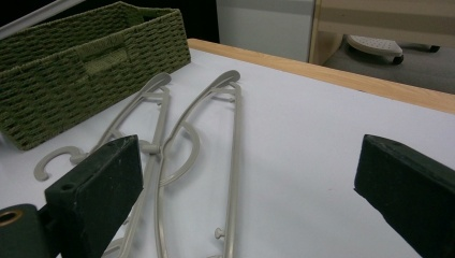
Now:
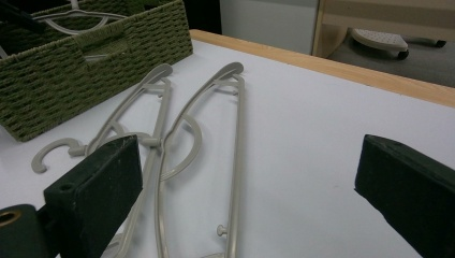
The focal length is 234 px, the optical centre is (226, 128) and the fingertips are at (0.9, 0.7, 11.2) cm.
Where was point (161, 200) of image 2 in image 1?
[161, 205]
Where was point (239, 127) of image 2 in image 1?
[236, 133]
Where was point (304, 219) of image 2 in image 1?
[301, 221]
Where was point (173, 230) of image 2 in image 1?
[172, 234]
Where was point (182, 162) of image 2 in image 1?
[181, 168]
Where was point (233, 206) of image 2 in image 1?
[230, 210]
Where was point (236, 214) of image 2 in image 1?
[233, 217]
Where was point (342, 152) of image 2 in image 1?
[338, 155]
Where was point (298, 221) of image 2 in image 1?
[295, 223]
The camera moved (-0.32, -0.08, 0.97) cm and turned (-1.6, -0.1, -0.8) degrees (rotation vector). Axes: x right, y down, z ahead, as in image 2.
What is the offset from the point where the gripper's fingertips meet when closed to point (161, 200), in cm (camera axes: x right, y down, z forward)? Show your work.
Match in image 1: (161, 205)
Lens distortion: small
With the camera's turn undone = (161, 205) rotated by (1.6, 0.1, 0.8) degrees = (161, 197)
Disparity in y = 197 − 200 = -3 px, too small to triangulate
Estimated depth ≈ 26.4 cm
Right of the camera = (x − centre x) × depth / focal length = (161 − 226) × 26.4 / 234 = -7.3 cm
Down from the camera = (y − centre y) × depth / focal length = (200 − 128) × 26.4 / 234 = 8.1 cm
Offset = (right, down, depth) − fingertips = (-7.3, 8.1, 26.4) − (0.9, 0.7, 11.2) = (-8.2, 7.4, 15.2) cm
Would the fingertips close on that exact spot? no
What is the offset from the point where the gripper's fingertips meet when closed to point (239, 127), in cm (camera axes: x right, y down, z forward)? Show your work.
Match in image 1: (236, 133)
Lens distortion: small
With the camera's turn undone = (236, 133) rotated by (1.6, 0.1, 0.8) degrees = (236, 127)
Disparity in x = 236 − 239 = -3 px, too small to triangulate
Estimated depth ≈ 32.9 cm
Right of the camera = (x − centre x) × depth / focal length = (239 − 226) × 32.9 / 234 = 1.8 cm
Down from the camera = (y − centre y) × depth / focal length = (127 − 128) × 32.9 / 234 = -0.1 cm
Offset = (right, down, depth) − fingertips = (1.8, -0.1, 32.9) − (0.9, 0.7, 11.2) = (0.9, -0.8, 21.7) cm
Would the fingertips close on that exact spot? no
